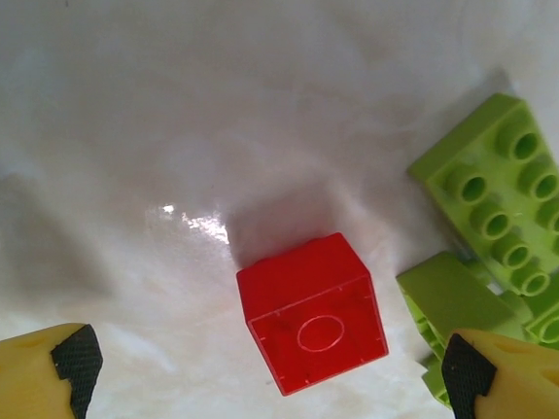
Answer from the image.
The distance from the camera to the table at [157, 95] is 3.3 inches.
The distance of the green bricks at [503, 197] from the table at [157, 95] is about 3.8 inches.
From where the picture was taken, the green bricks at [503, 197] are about 4.3 inches away.
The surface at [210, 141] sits 3.6 inches from the camera.
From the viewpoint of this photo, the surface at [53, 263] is 3.8 inches away.
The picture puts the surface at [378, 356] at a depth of 4.3 inches.
